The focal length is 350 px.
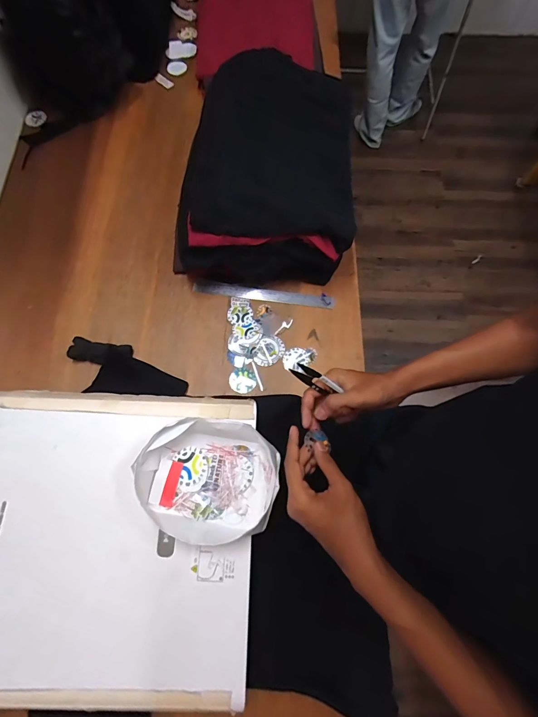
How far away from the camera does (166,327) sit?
2.532 feet

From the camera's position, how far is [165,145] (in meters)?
0.94

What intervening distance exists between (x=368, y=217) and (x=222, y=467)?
1.64 metres

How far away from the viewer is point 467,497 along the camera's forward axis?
39.4cm

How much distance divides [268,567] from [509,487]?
0.38 m

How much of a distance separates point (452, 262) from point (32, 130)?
5.733 ft

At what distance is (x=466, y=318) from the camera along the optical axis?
1.66m

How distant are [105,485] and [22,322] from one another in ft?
1.64

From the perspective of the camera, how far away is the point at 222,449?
0.53m

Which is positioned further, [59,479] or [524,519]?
[59,479]

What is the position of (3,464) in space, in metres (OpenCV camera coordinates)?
(-0.402, 0.160, 0.528)

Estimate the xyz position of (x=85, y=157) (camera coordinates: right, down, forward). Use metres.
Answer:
(-0.473, -0.517, 0.895)

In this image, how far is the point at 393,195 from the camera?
1824mm

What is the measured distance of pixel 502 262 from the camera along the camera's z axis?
175.4 centimetres

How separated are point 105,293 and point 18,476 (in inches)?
16.96

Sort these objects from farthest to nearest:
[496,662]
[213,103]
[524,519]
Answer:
[213,103]
[524,519]
[496,662]

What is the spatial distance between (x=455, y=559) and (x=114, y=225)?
0.92 meters

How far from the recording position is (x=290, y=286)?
0.81 metres

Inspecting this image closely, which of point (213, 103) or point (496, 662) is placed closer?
point (496, 662)

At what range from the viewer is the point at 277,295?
80.0 cm

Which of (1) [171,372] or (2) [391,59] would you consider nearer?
(1) [171,372]

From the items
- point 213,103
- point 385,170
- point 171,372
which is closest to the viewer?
point 171,372

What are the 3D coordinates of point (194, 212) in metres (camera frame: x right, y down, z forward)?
(-0.143, -0.279, 0.666)
